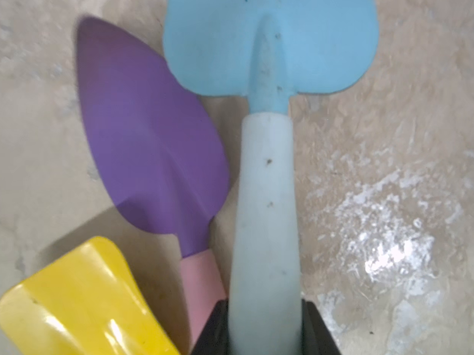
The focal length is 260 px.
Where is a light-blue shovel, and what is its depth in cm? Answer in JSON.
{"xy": [271, 26], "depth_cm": 10.7}
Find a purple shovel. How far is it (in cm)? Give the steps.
Pixel: (148, 136)
Opposite edges: (110, 196), (219, 137)
Apparent size = √((219 − 110)² + (196 − 137)²) = 124 px
Real size ≈ 6.8 cm
Depth = focal length × real size / apparent size = 260 × 6.8 / 124 = 14.3 cm
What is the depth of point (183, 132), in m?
0.13
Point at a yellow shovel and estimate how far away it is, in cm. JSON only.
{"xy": [85, 313], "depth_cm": 13.5}
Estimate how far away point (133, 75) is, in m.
0.13
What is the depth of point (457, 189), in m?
0.12
